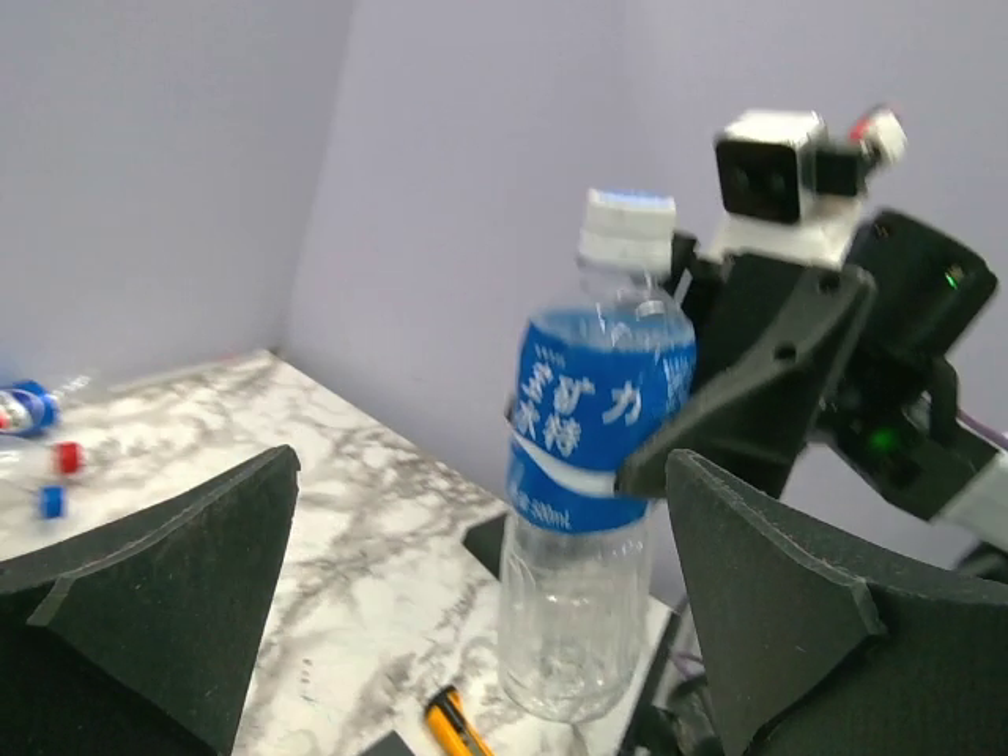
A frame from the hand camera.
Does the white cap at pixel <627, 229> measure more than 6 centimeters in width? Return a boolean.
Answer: false
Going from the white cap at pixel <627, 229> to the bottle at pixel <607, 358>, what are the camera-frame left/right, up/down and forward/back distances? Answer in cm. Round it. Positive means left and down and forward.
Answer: 1, 4, 0
